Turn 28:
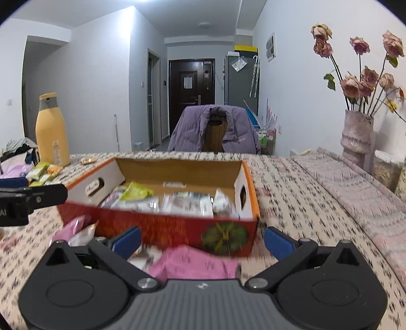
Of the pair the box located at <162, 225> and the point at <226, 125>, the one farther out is the point at <226, 125>.
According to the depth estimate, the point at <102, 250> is 7.3 cm from the camera.
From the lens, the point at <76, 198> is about 29.8 cm away.
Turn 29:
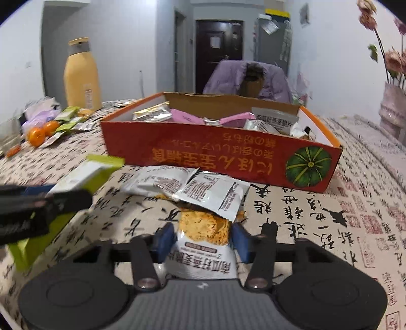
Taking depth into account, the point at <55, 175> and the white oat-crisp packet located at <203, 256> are 28.5 cm apart.
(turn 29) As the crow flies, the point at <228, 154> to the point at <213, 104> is 23.2 cm.
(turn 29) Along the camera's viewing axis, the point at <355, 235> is 15.7 cm out.
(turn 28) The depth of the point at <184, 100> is 443.3 cm.
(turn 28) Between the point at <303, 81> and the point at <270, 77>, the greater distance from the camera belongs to the point at <270, 77>.
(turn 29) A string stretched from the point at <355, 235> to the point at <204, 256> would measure 17.7 cm.
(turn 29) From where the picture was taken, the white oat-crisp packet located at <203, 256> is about 12.3 cm away.
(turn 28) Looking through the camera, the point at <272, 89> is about 200.7 cm away.
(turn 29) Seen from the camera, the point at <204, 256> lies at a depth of 12.3 cm.
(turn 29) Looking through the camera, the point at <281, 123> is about 22.6 cm away.
